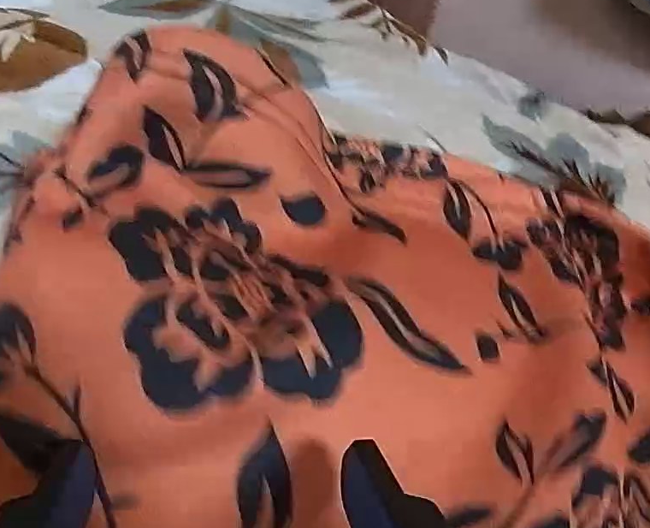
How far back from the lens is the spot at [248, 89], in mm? 196 millimetres.
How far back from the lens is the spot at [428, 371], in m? 0.160 metres.
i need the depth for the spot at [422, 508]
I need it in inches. 3.5 inches.
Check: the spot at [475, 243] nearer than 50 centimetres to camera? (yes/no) Yes.
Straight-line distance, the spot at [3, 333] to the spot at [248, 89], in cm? 12.9 centimetres.
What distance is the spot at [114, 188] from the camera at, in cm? 15.5 centimetres.
